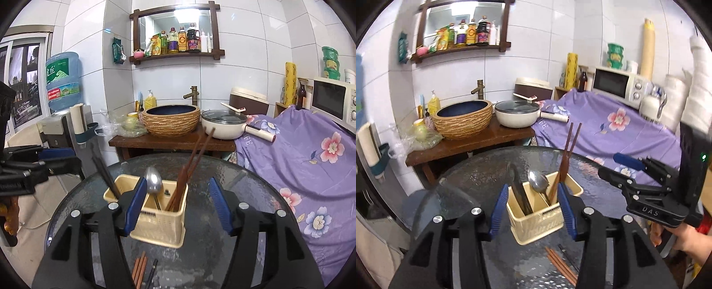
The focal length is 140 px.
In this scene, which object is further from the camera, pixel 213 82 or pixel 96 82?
pixel 213 82

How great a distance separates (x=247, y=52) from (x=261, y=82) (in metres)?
0.279

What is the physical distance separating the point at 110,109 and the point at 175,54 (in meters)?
0.627

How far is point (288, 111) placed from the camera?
2.450 ft

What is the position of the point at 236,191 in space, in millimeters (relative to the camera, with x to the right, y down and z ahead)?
(198, 160, 407)

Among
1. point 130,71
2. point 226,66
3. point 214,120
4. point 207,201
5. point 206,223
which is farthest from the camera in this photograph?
point 130,71

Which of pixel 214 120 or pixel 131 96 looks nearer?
pixel 214 120

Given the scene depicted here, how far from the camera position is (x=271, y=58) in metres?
0.806

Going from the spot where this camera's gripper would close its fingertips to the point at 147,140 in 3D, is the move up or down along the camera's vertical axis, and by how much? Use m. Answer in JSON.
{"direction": "up", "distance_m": 0.057}

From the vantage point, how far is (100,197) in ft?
1.291

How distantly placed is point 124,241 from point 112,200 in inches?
6.28

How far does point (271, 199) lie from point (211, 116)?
0.564 metres

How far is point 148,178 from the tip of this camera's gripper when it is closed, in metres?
0.133

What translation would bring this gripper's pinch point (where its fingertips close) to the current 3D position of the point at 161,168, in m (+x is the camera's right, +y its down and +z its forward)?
(-0.068, 0.068, 0.424)

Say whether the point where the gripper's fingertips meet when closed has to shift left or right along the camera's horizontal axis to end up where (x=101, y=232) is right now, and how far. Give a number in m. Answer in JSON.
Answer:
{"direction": "left", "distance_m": 0.041}

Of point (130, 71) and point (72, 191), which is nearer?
point (72, 191)

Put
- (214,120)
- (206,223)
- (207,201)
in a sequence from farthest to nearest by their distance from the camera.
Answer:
(214,120) → (207,201) → (206,223)

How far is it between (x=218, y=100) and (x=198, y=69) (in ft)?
0.991

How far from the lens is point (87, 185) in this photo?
0.447 meters

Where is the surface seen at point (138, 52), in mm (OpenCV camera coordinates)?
(-313, -728, 893)

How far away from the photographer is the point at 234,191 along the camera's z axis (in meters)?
0.409

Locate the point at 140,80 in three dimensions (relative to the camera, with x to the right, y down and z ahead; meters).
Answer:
(-0.334, -0.562, 1.089)

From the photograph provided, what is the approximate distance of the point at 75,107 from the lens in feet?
1.969

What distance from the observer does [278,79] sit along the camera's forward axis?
0.871 meters

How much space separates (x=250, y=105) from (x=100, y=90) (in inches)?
39.66

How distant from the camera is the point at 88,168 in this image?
0.841 metres

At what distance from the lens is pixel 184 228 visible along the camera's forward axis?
0.982 feet
